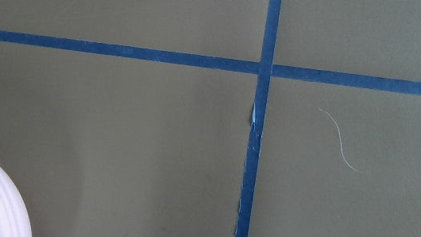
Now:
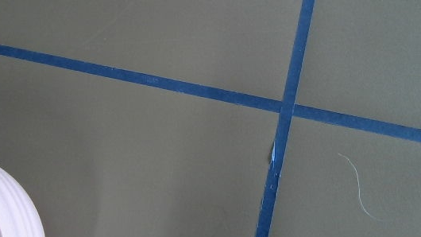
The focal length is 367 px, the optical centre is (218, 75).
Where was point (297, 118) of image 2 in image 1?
[276, 78]
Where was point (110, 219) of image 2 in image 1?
[95, 193]
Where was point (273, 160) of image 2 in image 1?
[254, 121]
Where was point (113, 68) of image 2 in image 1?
[86, 42]
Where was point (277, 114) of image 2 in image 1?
[256, 76]
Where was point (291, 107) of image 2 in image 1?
[270, 68]
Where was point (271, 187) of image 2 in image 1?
[253, 148]
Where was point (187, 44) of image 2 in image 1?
[160, 11]
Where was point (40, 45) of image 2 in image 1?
[10, 24]
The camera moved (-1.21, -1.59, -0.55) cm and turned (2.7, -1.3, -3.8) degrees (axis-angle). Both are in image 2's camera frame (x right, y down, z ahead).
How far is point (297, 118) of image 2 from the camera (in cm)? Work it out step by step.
Same point in image 1: (276, 78)
Lens distortion: small
Corrected for the turn = (276, 78) rotated by (-2.7, 1.3, 3.8) degrees = (284, 99)
Parallax in y = 99 - 118 = -19 px
Pixels from centre = 99 - 75 = 24 px
Depth = (focal length * move down - pixels from centre * move ahead) / parallax = (367 * (-1.59) - 24 * (-0.55)) / (-19) = (-583.53 - (-13.2)) / (-19) = -570.33 / (-19) = 30.0 cm
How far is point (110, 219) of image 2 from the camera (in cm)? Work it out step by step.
Same point in image 1: (95, 193)
Lens distortion: small
Corrected for the turn = (95, 193) rotated by (-2.7, 1.3, 3.8) degrees = (94, 203)
Parallax in x = 94 - 110 = -16 px
Pixels from centre = 94 - 218 = -124 px
Depth = (focal length * move right - pixels from centre * move ahead) / parallax = (367 * (-1.21) - (-124) * (-0.55)) / (-16) = (-444.07 - 68.2) / (-16) = -512.27 / (-16) = 32.0 cm
